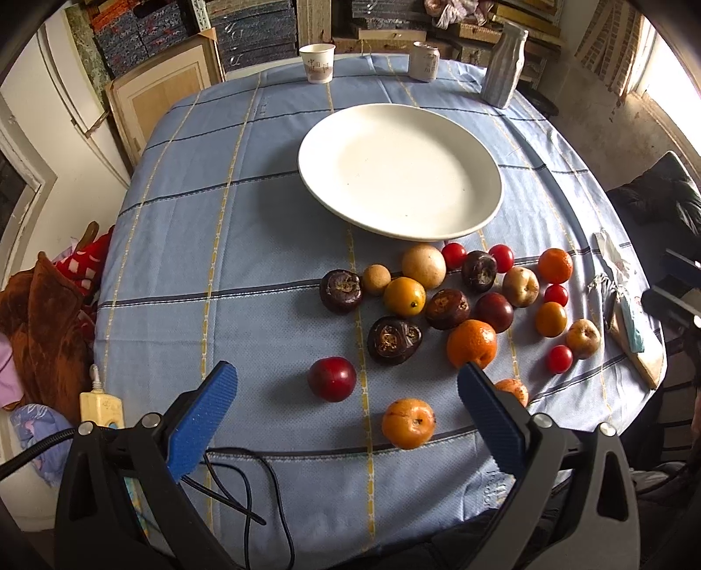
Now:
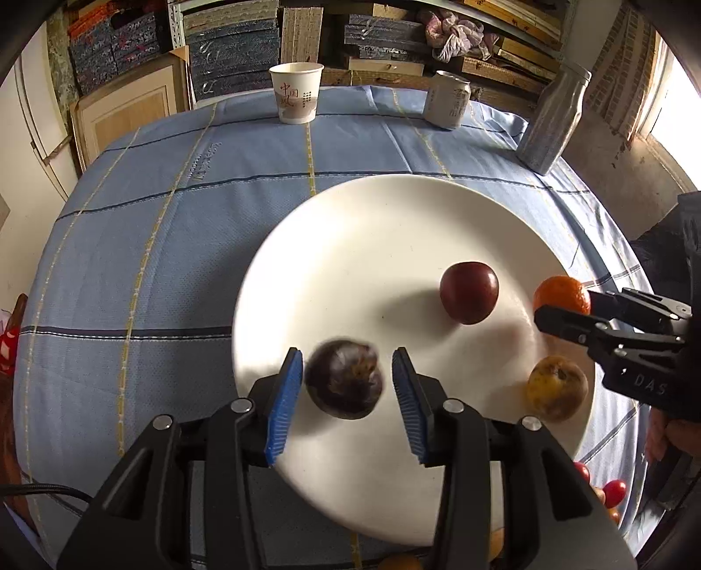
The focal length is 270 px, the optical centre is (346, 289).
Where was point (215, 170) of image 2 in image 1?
[270, 111]
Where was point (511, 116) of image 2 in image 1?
[485, 70]
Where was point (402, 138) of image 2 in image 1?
[390, 88]
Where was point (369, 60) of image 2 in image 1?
[377, 30]
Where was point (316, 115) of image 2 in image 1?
[332, 77]
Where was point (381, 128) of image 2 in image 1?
[376, 83]
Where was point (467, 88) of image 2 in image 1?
[435, 52]
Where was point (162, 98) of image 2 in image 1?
[195, 72]
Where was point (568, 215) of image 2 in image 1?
[514, 131]
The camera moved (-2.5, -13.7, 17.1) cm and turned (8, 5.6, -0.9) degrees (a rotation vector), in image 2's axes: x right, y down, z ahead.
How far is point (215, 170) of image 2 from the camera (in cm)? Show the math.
In image 1: (270, 111)
Lens distortion: too large to triangulate
Estimated depth: about 25.6 cm
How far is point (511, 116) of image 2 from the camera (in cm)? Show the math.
In image 1: (485, 70)
Lens distortion: too large to triangulate
Estimated depth: about 41.2 cm
